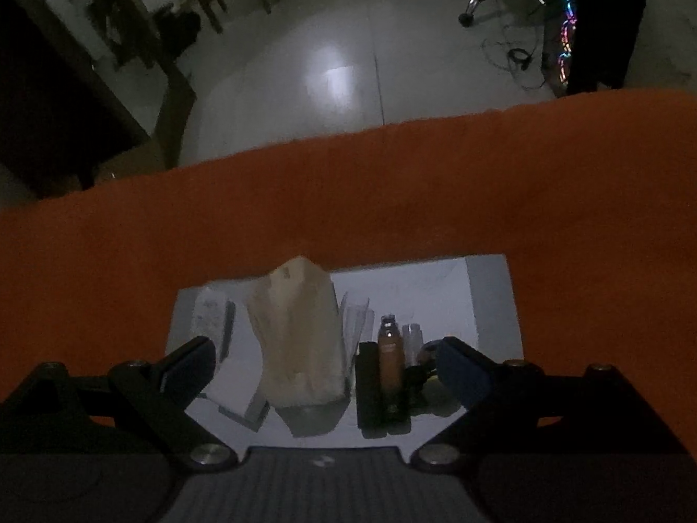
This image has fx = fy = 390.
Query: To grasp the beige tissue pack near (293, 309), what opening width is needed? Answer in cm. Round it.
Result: About 9 cm, judging by the image.
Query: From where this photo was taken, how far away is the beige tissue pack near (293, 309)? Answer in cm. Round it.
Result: Estimated at 37 cm.
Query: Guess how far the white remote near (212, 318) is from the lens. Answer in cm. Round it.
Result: The depth is 48 cm.
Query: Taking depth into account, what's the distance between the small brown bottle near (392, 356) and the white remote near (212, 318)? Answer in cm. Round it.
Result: They're about 24 cm apart.
